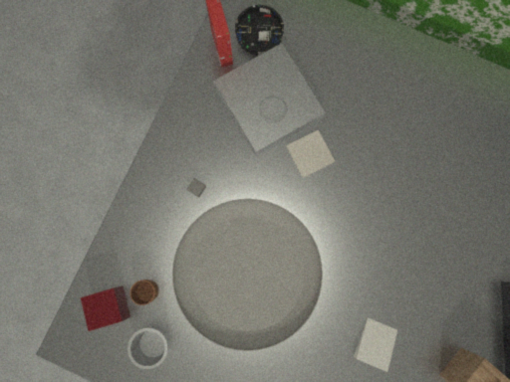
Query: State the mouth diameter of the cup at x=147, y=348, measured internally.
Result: around 4.7 cm
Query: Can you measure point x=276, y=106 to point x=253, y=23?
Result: around 14.7 cm
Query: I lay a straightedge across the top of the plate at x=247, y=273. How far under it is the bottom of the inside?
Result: around 2.0 cm
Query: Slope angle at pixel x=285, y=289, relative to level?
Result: around 0 deg
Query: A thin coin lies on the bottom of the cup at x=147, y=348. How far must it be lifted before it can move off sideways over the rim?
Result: around 3.8 cm
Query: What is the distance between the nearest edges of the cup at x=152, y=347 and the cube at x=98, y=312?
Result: around 2.3 cm
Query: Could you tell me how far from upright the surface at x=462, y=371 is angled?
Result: around 0 deg
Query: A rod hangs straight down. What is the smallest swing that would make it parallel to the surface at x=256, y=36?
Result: around 90 deg
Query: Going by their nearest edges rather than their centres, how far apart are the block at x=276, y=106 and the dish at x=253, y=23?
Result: around 0.5 cm
